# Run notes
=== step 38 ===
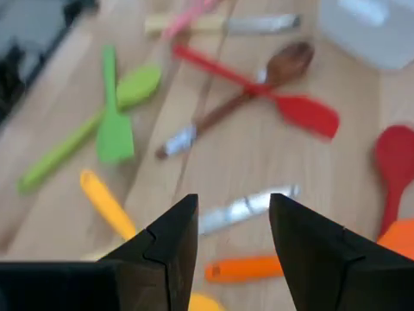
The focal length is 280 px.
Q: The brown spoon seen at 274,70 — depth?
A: That's 13 inches.
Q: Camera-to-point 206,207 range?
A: The camera is 10 inches from point 206,207.
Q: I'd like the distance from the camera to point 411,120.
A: Approximately 11 inches.
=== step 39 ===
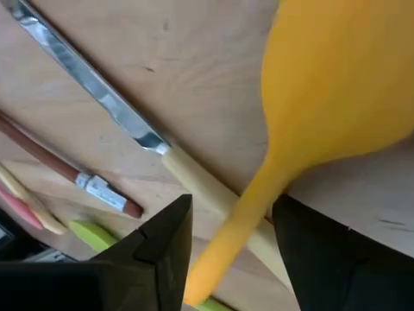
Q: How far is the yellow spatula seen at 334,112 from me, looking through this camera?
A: About 3 inches from the camera.
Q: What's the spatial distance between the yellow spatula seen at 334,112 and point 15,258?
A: 26 inches
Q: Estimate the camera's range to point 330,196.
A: The camera is 4 inches from point 330,196.
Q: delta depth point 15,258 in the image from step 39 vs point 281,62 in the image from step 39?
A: Point 15,258 in the image from step 39 sits 19 inches further back.
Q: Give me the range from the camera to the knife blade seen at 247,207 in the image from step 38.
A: 10 inches, roughly.
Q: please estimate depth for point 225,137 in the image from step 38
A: Somewhere near 12 inches.
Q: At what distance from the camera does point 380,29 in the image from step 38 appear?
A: Somewhere near 11 inches.
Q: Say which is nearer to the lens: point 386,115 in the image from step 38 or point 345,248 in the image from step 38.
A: Point 345,248 in the image from step 38 is nearer.
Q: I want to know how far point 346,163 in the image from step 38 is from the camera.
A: I'd say 11 inches.
